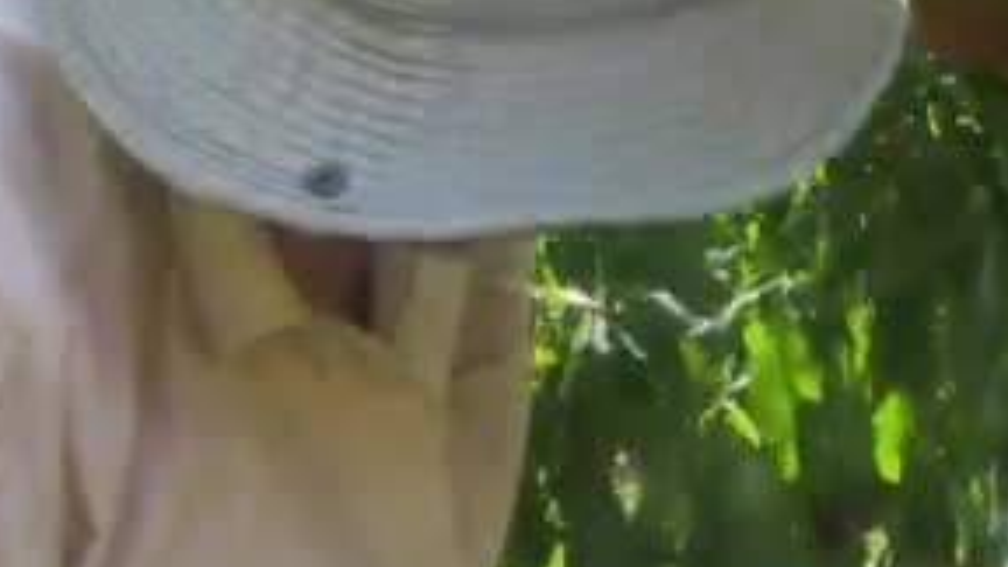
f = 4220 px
I want to know how far the shirt collar seen at column 278, row 306 is from the camera. Tell me briefly.
Looks like 1.46 m.
Depth check: which is nearer the camera, the surface at column 530, row 12 or the surface at column 981, row 330? Tell me briefly.
Going with the surface at column 530, row 12.
Is the hat brim seen at column 414, row 89 nearer than 0.6 m to the camera or not?
no
Calculate the distance from the hat brim seen at column 414, row 89 to the shirt collar seen at column 278, row 306. Answer in a sentence.
They're about 0.13 m apart.
Measure how far the surface at column 530, row 12 and the surface at column 981, row 330 are from each other. Answer in a sentence.
My estimate is 0.61 m.
